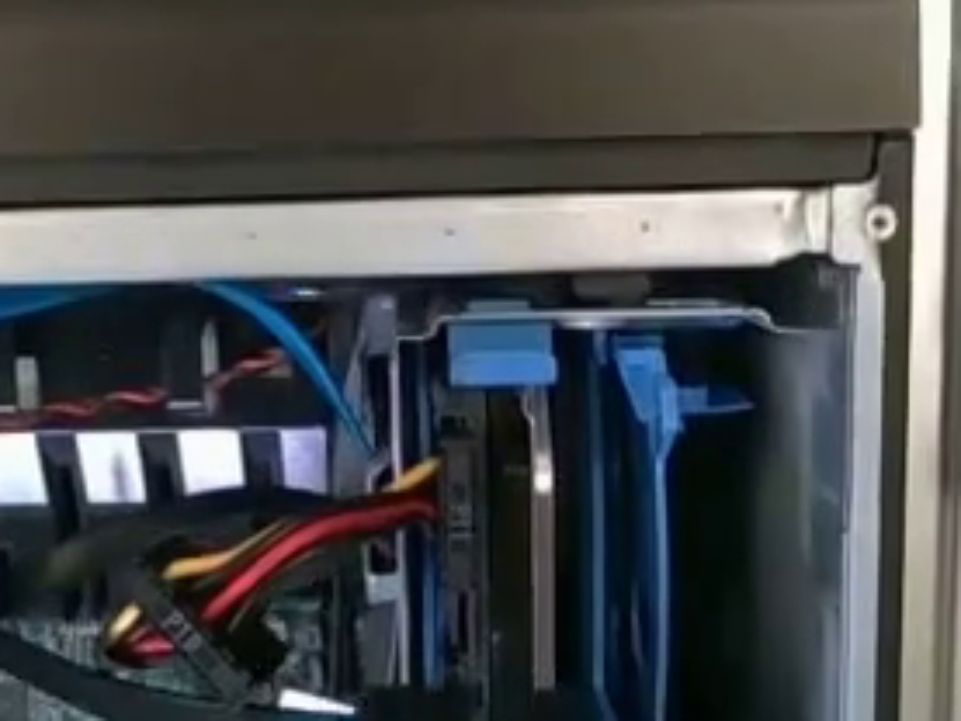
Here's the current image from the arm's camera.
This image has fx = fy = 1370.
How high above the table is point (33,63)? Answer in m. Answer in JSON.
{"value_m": 0.176}
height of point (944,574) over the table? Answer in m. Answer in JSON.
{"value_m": 0.000}
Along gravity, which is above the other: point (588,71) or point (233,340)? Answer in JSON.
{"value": "point (588,71)"}
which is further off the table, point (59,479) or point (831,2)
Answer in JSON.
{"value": "point (831,2)"}
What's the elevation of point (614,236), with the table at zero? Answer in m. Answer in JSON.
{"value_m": 0.175}
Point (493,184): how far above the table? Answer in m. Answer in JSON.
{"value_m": 0.174}
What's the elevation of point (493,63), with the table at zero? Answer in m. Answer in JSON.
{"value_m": 0.176}
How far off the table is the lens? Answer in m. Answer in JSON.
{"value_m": 0.372}
